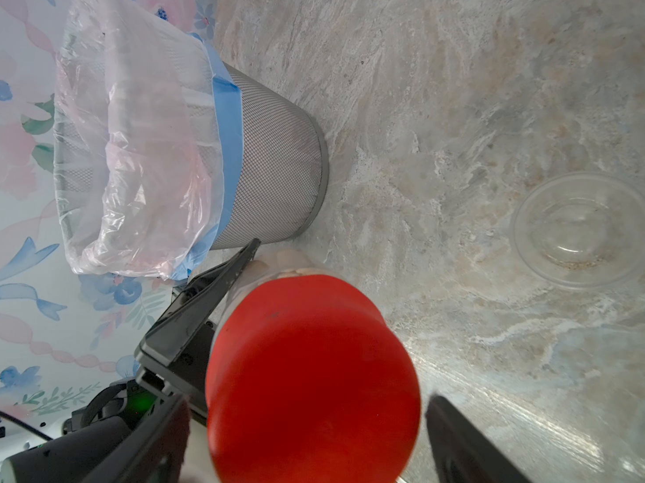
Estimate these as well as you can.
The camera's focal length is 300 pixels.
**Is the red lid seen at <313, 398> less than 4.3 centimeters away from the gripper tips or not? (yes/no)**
yes

